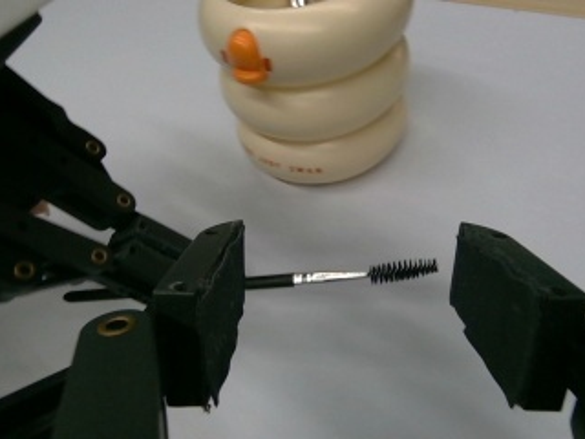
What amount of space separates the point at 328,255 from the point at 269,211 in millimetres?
45

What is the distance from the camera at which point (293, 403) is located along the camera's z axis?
0.525ft

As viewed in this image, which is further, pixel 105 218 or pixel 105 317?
pixel 105 218

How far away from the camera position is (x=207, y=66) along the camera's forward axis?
0.331 metres

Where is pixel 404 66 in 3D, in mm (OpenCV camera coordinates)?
(57, -77, 197)

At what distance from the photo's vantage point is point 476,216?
19.6 cm

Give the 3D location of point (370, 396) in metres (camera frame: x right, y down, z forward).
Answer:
(0.031, 0.070, 0.156)

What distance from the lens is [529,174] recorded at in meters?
0.207

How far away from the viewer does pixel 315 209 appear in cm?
21.9

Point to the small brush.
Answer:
[362,273]

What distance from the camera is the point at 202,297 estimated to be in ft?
0.229

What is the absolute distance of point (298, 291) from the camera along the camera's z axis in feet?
0.625

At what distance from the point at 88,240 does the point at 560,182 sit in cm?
22.0

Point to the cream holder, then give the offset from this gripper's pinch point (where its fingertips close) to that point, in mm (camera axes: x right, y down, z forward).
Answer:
(313, 83), offset (-5, -66, 62)

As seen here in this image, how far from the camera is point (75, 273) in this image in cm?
13.6

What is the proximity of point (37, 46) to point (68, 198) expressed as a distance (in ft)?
1.202

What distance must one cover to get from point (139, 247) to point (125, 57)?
0.937 ft

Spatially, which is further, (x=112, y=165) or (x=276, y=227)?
(x=112, y=165)

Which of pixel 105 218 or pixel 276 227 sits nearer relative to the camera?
pixel 105 218
